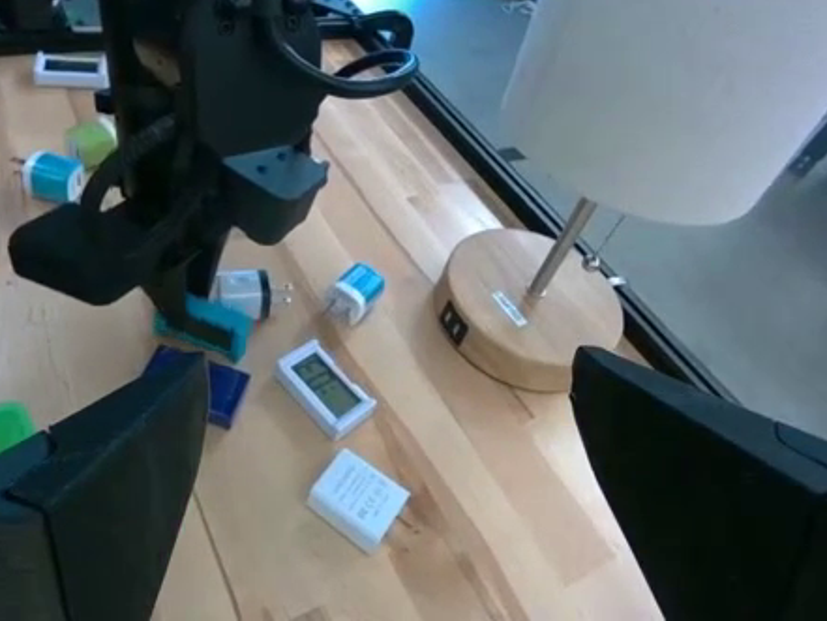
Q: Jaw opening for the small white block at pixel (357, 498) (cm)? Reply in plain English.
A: Measured across, the small white block at pixel (357, 498) comes to 4.6 cm.
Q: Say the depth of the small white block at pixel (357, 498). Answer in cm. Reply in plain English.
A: The camera sees the small white block at pixel (357, 498) at a depth of 33.6 cm.
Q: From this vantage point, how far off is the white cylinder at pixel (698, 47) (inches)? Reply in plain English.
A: The estimated depth of the white cylinder at pixel (698, 47) from the camera is 10.1 in.
